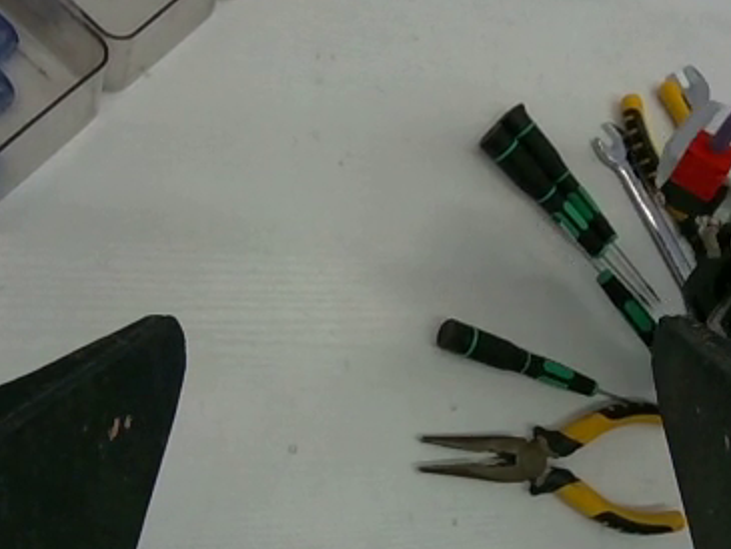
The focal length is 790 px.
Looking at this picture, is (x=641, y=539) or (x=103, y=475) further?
(x=641, y=539)

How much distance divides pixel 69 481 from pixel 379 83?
336 mm

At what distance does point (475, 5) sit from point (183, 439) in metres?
0.29

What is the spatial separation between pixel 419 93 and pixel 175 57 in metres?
0.13

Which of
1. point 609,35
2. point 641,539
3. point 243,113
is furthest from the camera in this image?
point 609,35

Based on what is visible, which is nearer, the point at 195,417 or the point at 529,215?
the point at 195,417

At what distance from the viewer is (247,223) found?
1.244ft

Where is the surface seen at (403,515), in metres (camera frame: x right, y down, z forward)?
(0.019, 0.115, 0.379)

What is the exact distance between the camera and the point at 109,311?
1.154ft

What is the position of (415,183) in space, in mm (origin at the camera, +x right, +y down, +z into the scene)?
(27, -48, 414)

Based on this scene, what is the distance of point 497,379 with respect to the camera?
409 mm

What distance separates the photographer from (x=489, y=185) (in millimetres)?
429

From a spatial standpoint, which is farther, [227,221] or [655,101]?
[655,101]

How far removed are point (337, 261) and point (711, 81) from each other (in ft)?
0.98

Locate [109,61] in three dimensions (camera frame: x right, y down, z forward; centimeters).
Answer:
(-10.3, -8.6, 32.4)

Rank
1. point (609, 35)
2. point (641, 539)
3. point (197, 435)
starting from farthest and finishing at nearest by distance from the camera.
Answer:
point (609, 35), point (641, 539), point (197, 435)

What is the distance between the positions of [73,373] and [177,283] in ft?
0.83

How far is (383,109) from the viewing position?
0.41 metres

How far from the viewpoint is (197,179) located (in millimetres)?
375

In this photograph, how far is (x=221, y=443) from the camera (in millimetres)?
357

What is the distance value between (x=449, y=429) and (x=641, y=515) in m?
0.12

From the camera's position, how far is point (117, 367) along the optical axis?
0.415 ft

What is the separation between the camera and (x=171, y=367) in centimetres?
14.9
